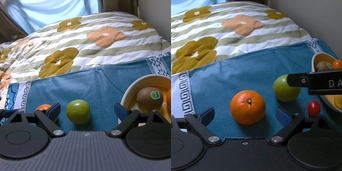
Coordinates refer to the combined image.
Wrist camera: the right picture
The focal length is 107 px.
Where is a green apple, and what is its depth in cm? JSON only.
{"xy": [286, 89], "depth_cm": 17.5}
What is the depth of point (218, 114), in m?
0.184
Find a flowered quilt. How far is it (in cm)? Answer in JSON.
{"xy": [218, 32], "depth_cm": 58.9}
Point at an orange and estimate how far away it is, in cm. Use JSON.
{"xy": [248, 109], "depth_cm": 15.0}
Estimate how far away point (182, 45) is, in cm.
52.9
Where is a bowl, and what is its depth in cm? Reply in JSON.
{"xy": [314, 59], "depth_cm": 24.0}
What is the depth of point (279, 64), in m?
0.255
